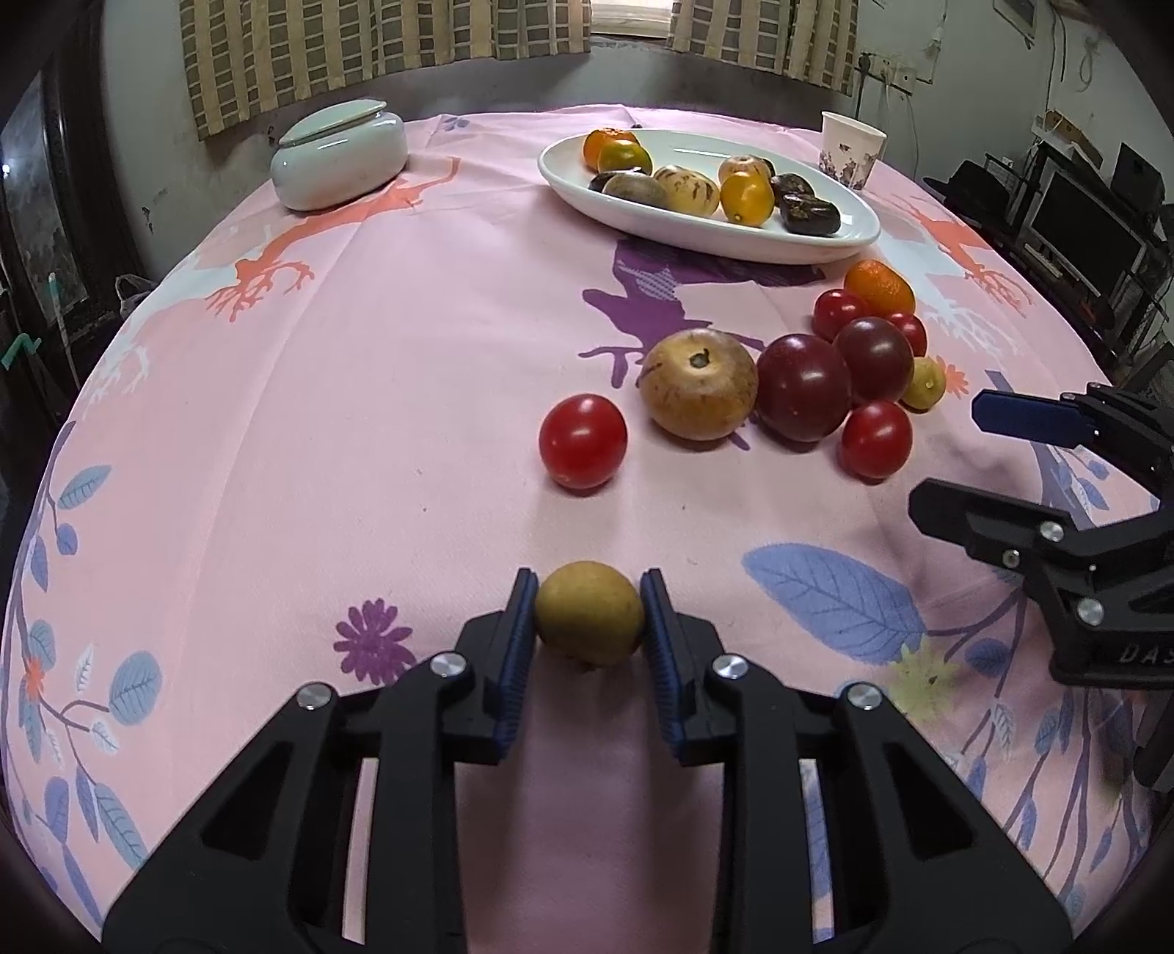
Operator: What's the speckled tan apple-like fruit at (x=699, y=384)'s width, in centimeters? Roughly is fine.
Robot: Approximately 4 cm
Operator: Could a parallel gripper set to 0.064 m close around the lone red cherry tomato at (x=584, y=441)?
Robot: Yes
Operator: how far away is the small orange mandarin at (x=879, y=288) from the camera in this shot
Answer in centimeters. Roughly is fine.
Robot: Approximately 19 cm
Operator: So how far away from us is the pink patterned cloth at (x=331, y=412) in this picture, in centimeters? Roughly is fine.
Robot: Approximately 16 cm
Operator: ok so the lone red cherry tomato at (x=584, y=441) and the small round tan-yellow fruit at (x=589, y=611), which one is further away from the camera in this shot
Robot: The lone red cherry tomato
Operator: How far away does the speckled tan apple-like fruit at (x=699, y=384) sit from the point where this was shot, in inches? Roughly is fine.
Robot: Approximately 6 in
